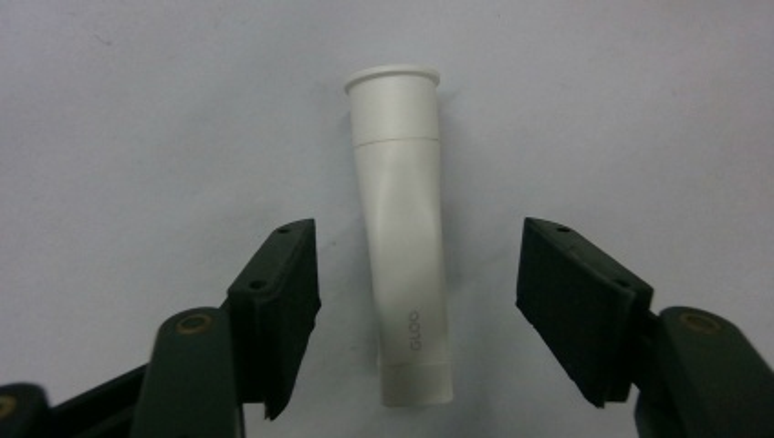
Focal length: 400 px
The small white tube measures 2.1 cm across.
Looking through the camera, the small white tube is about 11.0 cm away.
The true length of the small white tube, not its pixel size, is 9.3 cm.
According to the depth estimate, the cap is 10.7 cm from the camera.
